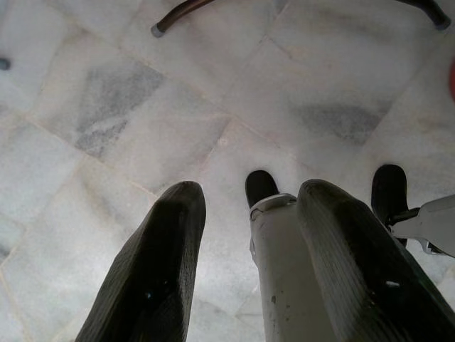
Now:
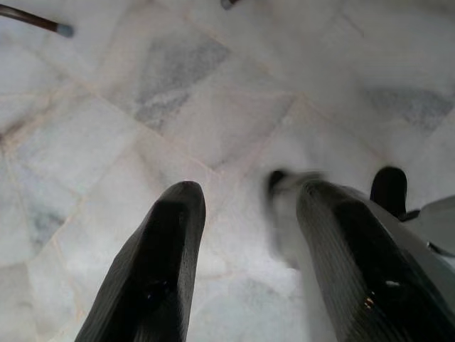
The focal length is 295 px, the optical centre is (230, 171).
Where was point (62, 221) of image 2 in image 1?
[7, 252]
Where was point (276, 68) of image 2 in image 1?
[209, 91]
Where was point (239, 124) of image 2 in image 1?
[177, 147]
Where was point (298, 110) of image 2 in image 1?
[233, 131]
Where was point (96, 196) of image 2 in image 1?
[41, 225]
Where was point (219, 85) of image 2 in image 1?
[155, 110]
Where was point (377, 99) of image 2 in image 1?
[308, 116]
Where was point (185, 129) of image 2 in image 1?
[125, 155]
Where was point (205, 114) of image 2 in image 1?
[143, 139]
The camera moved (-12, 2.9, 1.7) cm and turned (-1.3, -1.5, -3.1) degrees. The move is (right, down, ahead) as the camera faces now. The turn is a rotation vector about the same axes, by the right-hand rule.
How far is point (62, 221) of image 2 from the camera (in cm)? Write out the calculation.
Same point in image 1: (7, 252)
Lens distortion: small
Corrected for the turn = (7, 252) rotated by (1.3, 1.5, 3.1) degrees = (16, 232)
Disparity in x = 16 - 62 = -46 px
Pixels from centre = 16 - 230 = -214 px
Depth = (focal length * move right - pixels from centre * move ahead) / disparity = (295 * (-12) - (-214) * 1.7) / (-46) = (-3540 - (-363.8)) / (-46) = -3176.2 / (-46) = 69.0 cm
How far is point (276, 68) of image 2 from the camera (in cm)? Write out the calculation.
Same point in image 1: (209, 91)
Lens distortion: small
Corrected for the turn = (209, 91) rotated by (1.3, 1.5, 3.1) degrees = (221, 83)
Disparity in x = 221 - 276 = -55 px
Pixels from centre = 221 - 230 = -9 px
Depth = (focal length * move right - pixels from centre * move ahead) / disparity = (295 * (-12) - (-9) * 1.7) / (-55) = (-3540 - (-15.3)) / (-55) = -3524.7 / (-55) = 64.1 cm
